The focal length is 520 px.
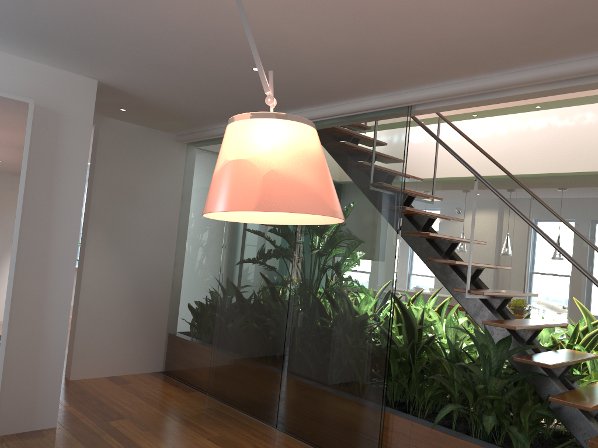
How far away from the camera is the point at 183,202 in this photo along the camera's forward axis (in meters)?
5.16

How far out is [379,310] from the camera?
10.6 feet

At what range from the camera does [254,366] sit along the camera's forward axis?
405 centimetres

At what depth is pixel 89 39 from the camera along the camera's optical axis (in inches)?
110

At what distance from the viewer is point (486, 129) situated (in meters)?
5.35

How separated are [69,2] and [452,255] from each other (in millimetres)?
2787

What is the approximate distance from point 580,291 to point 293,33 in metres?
3.72

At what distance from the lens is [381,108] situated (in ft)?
10.9

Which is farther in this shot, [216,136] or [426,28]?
[216,136]

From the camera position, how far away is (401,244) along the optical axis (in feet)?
20.2

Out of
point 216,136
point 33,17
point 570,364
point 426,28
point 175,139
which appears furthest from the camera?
point 175,139

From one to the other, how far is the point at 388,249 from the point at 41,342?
231cm

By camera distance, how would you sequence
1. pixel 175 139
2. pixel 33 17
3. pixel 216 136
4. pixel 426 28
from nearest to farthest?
pixel 426 28 → pixel 33 17 → pixel 216 136 → pixel 175 139

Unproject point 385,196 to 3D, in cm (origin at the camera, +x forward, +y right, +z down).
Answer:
(329, 55, -18)

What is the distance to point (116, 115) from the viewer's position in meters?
4.57

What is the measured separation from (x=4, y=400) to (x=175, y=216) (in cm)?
235

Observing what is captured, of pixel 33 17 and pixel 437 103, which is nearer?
pixel 33 17

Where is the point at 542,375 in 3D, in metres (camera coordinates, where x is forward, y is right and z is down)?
(2.91, 1.36, 0.85)

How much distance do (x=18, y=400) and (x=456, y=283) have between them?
291 cm

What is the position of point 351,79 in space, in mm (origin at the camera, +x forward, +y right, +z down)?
(3037, 307, -848)

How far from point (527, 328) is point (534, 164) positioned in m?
2.51

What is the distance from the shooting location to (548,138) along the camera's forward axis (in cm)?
488

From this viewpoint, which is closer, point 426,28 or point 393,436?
point 426,28
